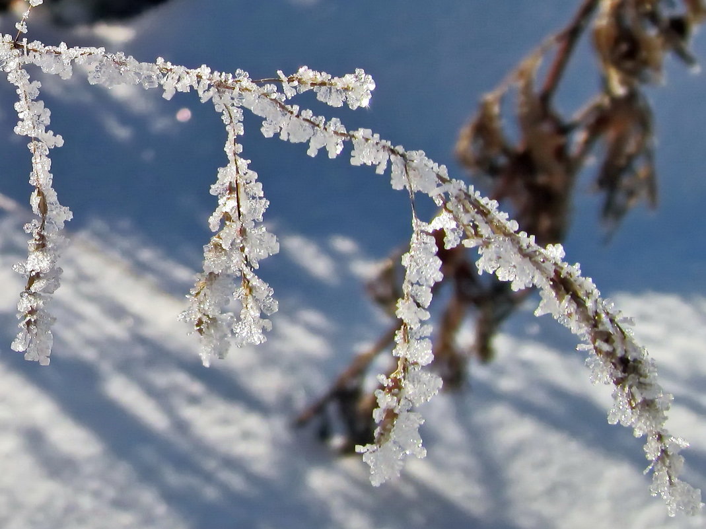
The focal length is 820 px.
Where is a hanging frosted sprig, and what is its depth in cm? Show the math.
Position in the image: (406, 352)
Endpoints: (395, 476), (415, 165)
Apparent size = √((415 - 395)² + (476 - 165)²) = 312 px
Actual size ≈ 4.5 cm
Depth = focal length · actual size / apparent size = 820 · 4.5 / 312 = 11.8 cm
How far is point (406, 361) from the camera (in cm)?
11.8
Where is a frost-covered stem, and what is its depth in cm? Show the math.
Position in the image: (592, 331)
Endpoints: (459, 189), (699, 508)
Apparent size = √((699 - 459)² + (508 - 189)²) = 399 px
Actual size ≈ 5.8 cm
Depth = focal length · actual size / apparent size = 820 · 5.8 / 399 = 11.9 cm
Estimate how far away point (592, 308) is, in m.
0.118
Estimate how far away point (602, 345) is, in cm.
11.8
